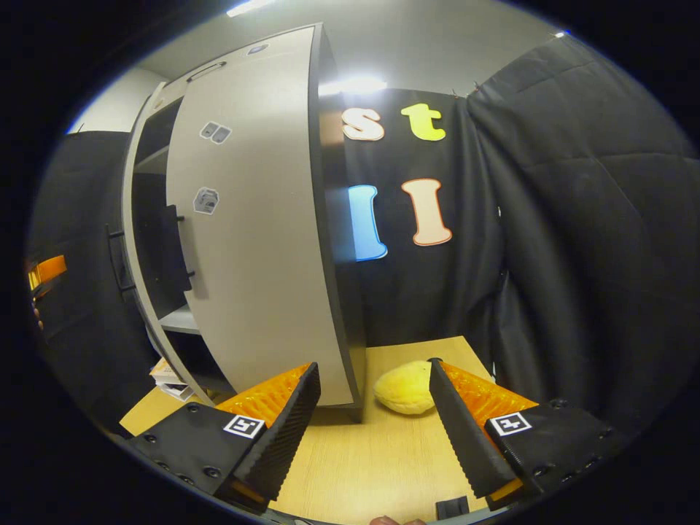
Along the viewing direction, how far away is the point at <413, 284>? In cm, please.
The camera is 92.3 cm from the point at <413, 284>.
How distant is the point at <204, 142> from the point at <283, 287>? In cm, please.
Around 30.0 cm, point to point.
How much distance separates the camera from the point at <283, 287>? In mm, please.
Close to 340 mm.
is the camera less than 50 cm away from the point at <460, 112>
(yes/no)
no
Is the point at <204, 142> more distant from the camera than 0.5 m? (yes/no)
no
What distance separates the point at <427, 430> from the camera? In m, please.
Its depth is about 0.399 m.
